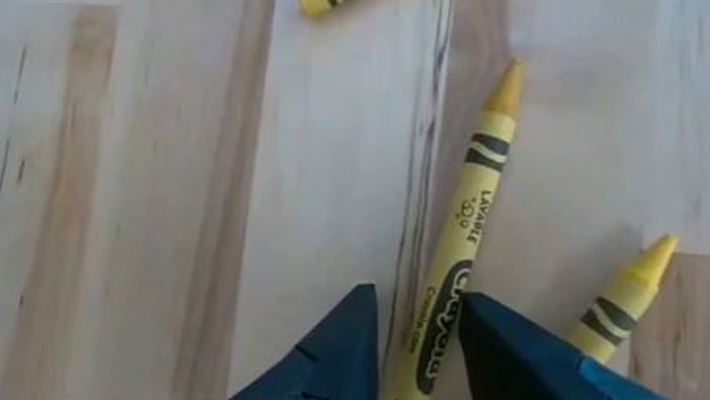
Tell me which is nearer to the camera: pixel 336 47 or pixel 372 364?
pixel 372 364

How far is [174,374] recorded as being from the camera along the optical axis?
11.9cm

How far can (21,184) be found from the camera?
135mm

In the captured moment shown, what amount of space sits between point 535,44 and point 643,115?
2.7cm

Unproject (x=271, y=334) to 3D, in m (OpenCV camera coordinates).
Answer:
(-0.019, 0.031, 0.115)

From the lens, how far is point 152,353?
12.1 centimetres

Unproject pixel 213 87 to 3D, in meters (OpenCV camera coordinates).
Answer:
(-0.033, -0.027, 0.125)

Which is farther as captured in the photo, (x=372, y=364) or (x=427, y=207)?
(x=427, y=207)

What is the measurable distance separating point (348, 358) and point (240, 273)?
5.4 cm

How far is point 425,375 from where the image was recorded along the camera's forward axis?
102 mm

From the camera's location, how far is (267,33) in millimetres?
123

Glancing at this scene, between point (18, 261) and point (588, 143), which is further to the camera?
point (18, 261)

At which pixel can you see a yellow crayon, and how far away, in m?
(458, 239), 0.104 m

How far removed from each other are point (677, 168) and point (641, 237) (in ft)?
0.05

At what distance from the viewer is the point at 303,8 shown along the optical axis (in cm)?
12.0

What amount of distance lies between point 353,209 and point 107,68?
74 millimetres

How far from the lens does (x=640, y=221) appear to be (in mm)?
100

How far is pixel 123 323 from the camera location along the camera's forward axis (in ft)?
0.41
